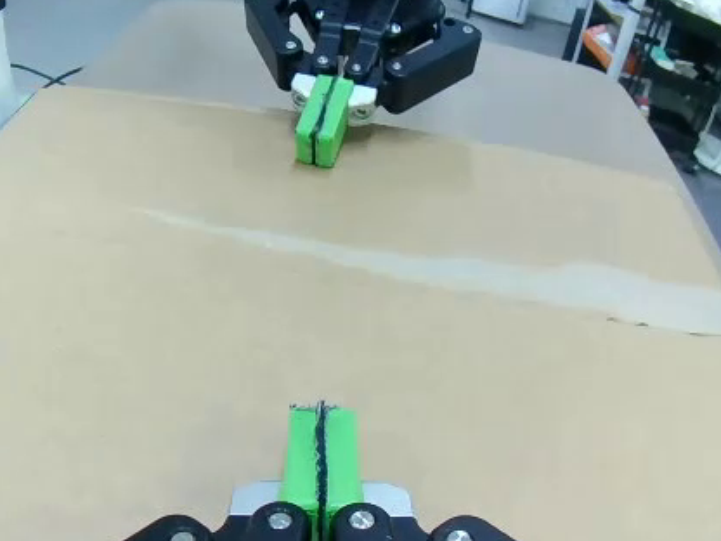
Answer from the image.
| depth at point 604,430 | 185 millimeters |
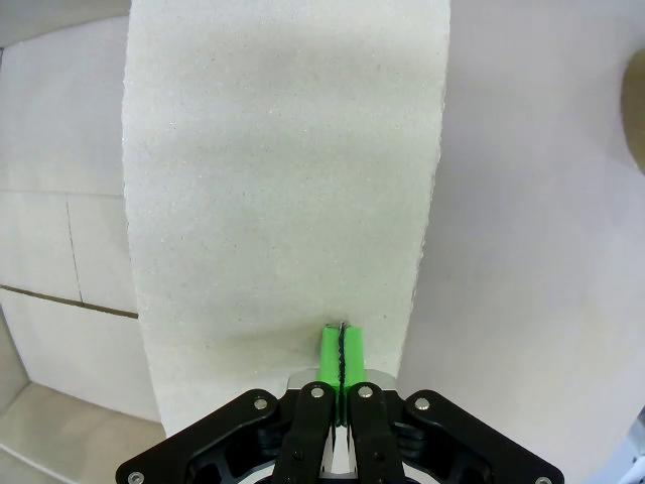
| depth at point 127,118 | 113 millimeters |
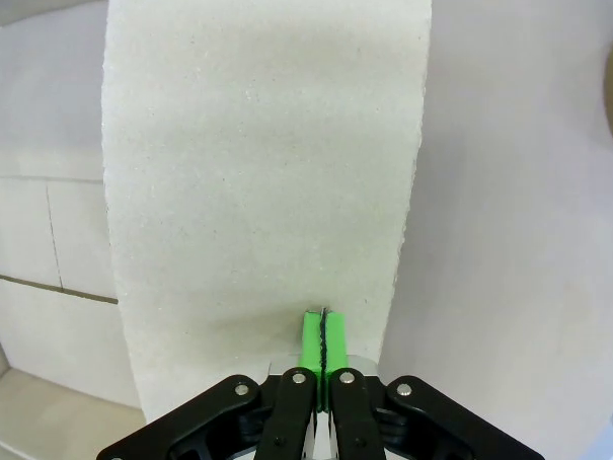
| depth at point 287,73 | 114 millimeters |
